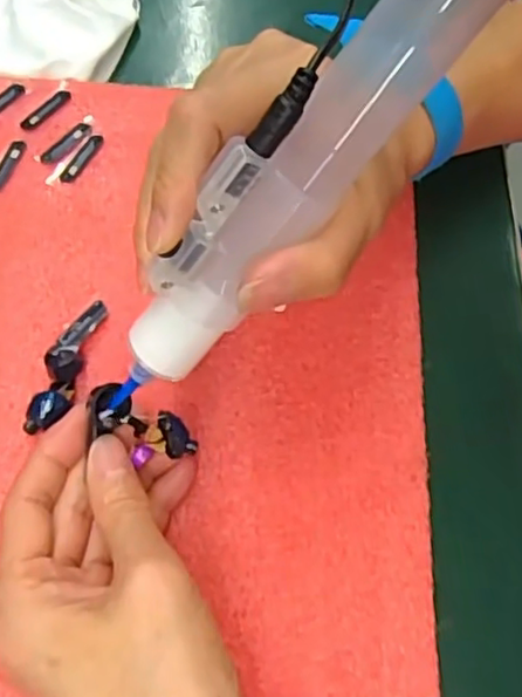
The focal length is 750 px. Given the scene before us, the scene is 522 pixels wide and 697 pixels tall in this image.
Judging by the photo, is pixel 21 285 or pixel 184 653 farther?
pixel 21 285

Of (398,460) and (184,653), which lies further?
(398,460)

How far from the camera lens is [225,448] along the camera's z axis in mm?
301

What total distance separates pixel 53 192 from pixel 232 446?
134 millimetres

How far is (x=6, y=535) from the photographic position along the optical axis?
9.62 inches

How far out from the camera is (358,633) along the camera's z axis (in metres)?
0.29

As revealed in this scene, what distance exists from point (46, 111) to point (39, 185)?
0.123 ft

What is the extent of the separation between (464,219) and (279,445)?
0.419ft

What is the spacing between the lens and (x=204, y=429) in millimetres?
302

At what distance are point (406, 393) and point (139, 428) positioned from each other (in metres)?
0.11

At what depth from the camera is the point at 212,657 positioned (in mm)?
224

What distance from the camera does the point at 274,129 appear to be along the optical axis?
7.61 inches

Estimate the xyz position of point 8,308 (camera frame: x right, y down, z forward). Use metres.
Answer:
(-0.105, -0.018, 0.308)

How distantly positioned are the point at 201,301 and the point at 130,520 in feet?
0.24

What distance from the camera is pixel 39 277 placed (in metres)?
0.31

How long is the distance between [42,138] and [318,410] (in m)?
0.17

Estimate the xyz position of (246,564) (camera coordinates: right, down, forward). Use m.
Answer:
(-0.006, 0.075, 0.290)

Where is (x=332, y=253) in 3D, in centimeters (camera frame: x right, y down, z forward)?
(2.0, -2.8, 21.3)

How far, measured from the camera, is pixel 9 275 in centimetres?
31.1

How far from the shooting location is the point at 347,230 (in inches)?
8.45
